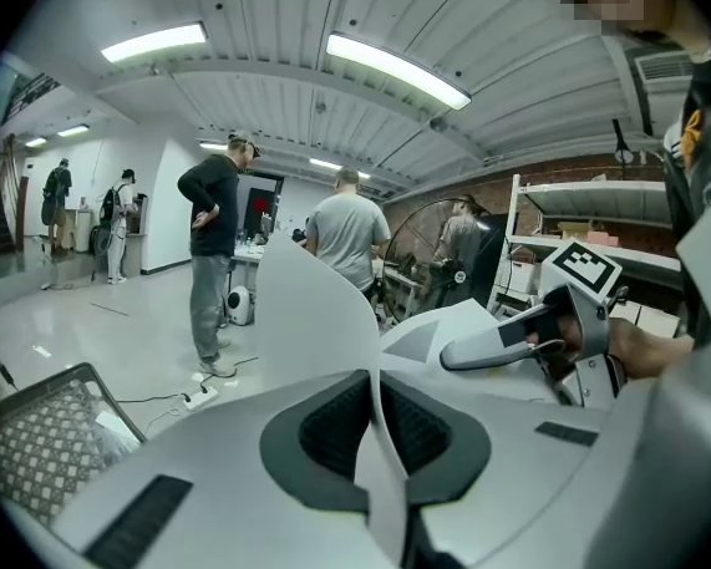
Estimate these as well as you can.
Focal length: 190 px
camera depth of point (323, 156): 3.37 metres
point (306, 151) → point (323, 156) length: 0.34 metres
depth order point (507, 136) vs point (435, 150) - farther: point (435, 150)
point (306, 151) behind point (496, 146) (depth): 1.45 metres
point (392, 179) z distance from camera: 3.80 metres
